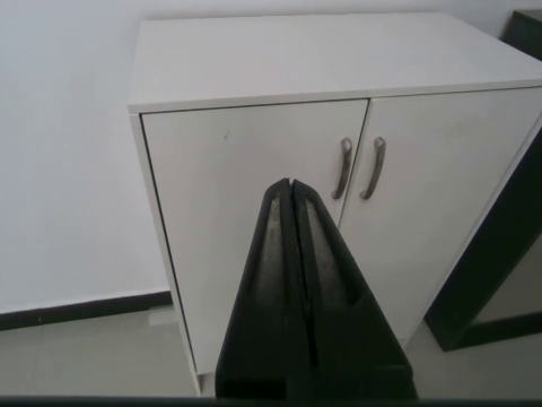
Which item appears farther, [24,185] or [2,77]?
[24,185]

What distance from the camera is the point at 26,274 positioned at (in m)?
0.889

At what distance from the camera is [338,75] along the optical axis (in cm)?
43.4

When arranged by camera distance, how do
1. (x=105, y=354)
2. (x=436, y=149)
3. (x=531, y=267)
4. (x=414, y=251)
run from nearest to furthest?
1. (x=436, y=149)
2. (x=414, y=251)
3. (x=531, y=267)
4. (x=105, y=354)

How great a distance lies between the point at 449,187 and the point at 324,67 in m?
0.270

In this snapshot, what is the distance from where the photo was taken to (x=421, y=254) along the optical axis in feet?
2.210

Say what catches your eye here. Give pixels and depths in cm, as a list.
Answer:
- handles [377, 169]: 48.2 cm
- white cabinet [238, 204]: 47.7 cm

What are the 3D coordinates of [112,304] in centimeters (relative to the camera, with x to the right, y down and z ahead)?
(-44.6, 28.4, 102.2)

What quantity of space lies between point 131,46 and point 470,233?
0.660m

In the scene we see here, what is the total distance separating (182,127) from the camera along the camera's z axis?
0.382 metres

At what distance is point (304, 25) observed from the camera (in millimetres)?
568

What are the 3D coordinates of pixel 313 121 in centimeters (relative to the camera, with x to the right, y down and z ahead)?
(4.7, -9.2, 42.1)

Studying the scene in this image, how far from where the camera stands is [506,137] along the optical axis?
518mm

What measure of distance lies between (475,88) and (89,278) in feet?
3.062

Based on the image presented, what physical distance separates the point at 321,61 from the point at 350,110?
0.276 ft

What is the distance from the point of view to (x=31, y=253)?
84.7 cm

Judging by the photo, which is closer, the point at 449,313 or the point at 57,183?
the point at 57,183

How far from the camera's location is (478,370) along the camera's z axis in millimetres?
1045
